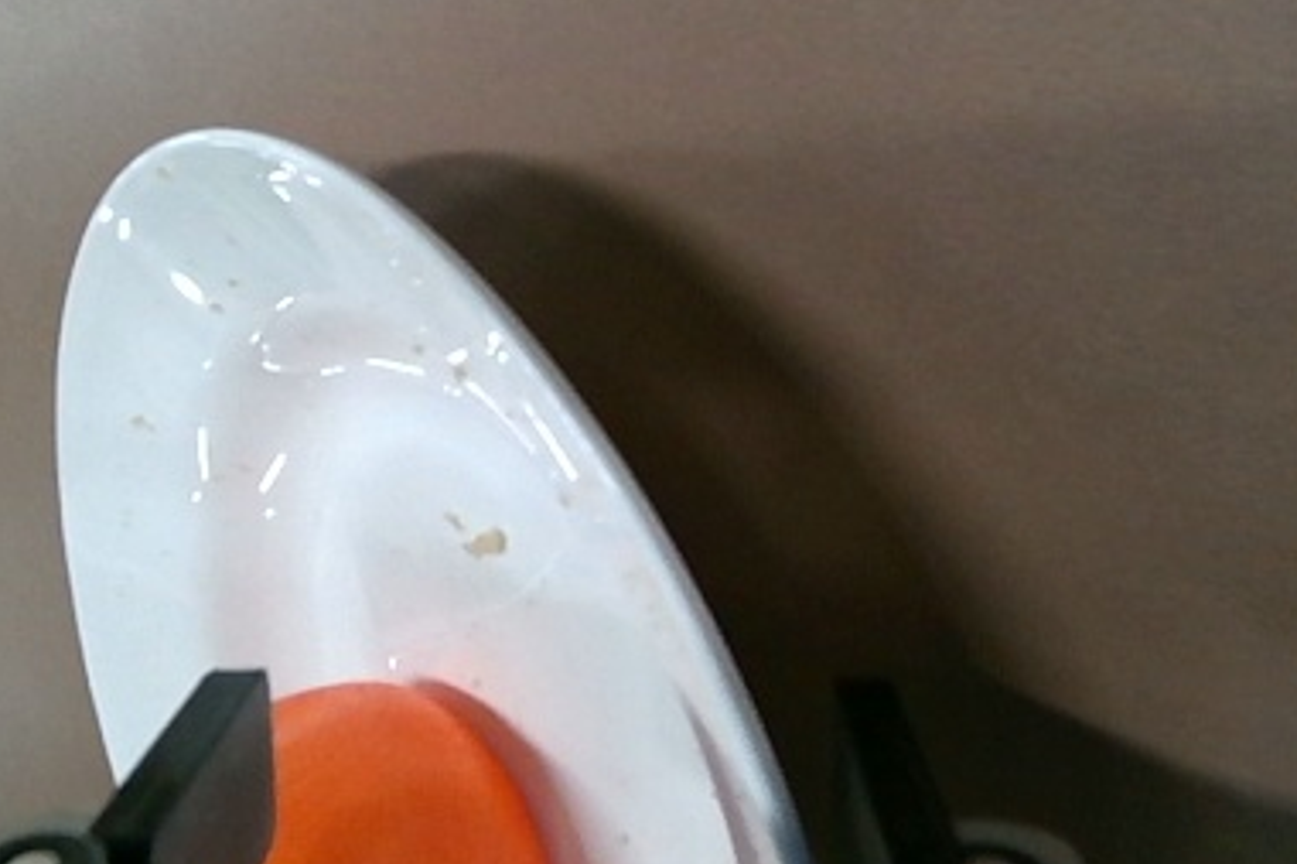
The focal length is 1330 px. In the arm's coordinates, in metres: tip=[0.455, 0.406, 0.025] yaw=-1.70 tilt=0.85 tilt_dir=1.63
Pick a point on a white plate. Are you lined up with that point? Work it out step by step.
White plate: at (329, 469)
Spot straight below the gripper: (733, 641)
Offset right in the picture ~ -0.097 m
Offset up in the picture ~ -0.001 m
Picture right, in the arm's axes = (cos(yaw), sin(yaw)) = (cos(-1.70), sin(-1.70)) = (-0.129, -0.992)
Picture up, in the arm's axes = (-sin(yaw), cos(yaw)) = (0.992, -0.129)
Move = offset right * picture right + offset up * picture up = -0.097 * (-0.129, -0.992) + (-0.001) * (0.992, -0.129) = (0.012, 0.096) m
Goal = tip + move = (0.455, 0.406) + (0.012, 0.096) = (0.467, 0.502) m
Distance to move = sqrt(0.012**2 + 0.096**2) = 0.097 m
Lined up (within 0.02 m)? 0.097 >= 0.02, so no
